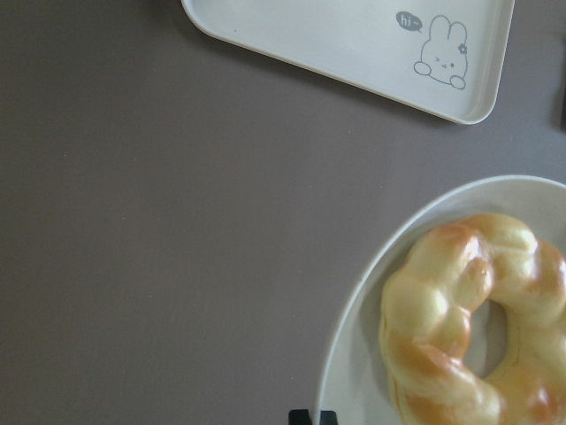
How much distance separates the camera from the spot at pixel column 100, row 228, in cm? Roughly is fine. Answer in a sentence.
The depth of the spot at pixel column 100, row 228 is 31 cm.

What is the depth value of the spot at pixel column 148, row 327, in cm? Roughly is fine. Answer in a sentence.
The estimated depth of the spot at pixel column 148, row 327 from the camera is 32 cm.

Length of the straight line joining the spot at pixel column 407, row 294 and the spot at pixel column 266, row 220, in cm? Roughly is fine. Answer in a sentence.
A straight line from the spot at pixel column 407, row 294 to the spot at pixel column 266, row 220 would be 20 cm long.

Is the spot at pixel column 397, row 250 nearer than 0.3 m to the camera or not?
yep

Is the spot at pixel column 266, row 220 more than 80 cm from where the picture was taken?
nope

